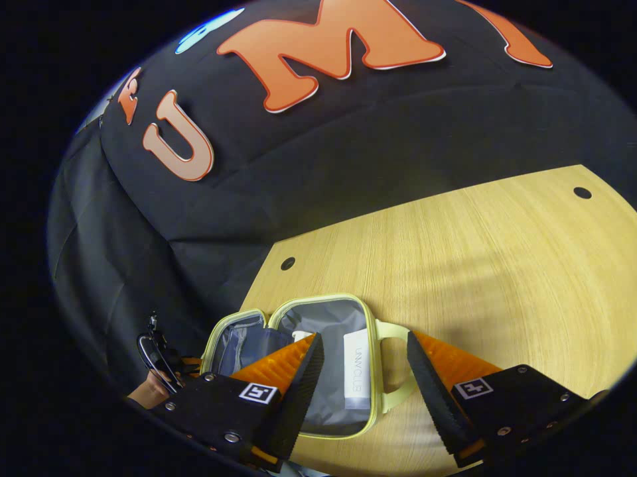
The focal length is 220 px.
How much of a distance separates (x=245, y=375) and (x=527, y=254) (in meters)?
0.430

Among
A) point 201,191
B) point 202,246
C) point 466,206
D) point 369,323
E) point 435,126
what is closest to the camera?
point 369,323

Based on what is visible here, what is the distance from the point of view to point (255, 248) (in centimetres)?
70.4

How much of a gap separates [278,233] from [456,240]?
1.685 ft

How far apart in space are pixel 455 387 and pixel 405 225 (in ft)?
1.473

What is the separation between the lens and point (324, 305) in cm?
35.0

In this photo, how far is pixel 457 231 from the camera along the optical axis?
36.7 centimetres

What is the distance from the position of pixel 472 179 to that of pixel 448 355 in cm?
49.1

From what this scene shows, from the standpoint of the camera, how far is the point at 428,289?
1.049 feet

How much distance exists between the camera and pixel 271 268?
65.0 centimetres

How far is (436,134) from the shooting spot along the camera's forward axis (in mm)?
329

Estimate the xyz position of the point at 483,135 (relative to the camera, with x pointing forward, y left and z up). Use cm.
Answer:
(29.1, -32.3, 25.2)

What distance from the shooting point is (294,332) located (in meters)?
0.362

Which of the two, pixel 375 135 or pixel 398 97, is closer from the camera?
pixel 398 97

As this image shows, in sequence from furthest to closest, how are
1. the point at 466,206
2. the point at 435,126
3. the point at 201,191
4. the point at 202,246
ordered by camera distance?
the point at 202,246 > the point at 201,191 > the point at 466,206 > the point at 435,126

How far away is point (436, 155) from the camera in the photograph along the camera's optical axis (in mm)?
371

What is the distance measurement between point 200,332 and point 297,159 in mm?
768

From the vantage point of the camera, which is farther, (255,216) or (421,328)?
(255,216)

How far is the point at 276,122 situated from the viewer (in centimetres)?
37.6

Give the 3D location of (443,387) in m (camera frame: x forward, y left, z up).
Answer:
(0.061, -0.052, -0.078)

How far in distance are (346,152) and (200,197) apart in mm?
451

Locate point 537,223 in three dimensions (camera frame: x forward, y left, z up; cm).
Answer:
(24.8, -42.2, 4.0)
